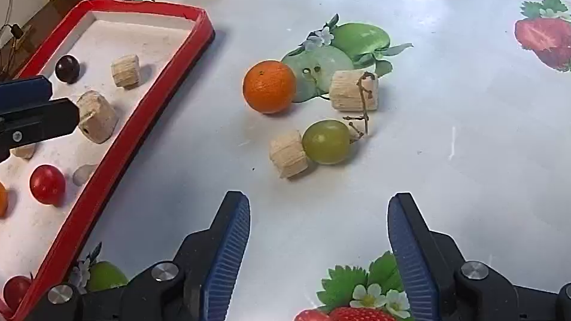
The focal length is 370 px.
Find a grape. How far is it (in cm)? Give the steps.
Location: (326, 141)
Opposite edges: (305, 130), (351, 153)
Apparent size = sqrt((351 - 305)^2 + (153 - 130)^2) = 51 px
True size: about 2.9 cm
Depth = focal length * true size / apparent size = 370 * 2.9 / 51 = 21.0 cm
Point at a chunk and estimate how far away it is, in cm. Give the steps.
Location: (289, 154)
Opposite edges: (279, 136), (297, 176)
Apparent size = sqrt((297 - 279)^2 + (176 - 136)^2) = 44 px
True size: about 2.6 cm
Depth = focal length * true size / apparent size = 370 * 2.6 / 44 = 21.9 cm
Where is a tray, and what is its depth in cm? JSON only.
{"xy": [163, 78], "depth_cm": 26.1}
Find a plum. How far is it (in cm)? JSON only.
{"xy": [67, 69], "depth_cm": 30.8}
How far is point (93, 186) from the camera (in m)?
0.21
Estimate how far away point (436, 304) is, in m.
0.07
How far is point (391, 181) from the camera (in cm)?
20.4
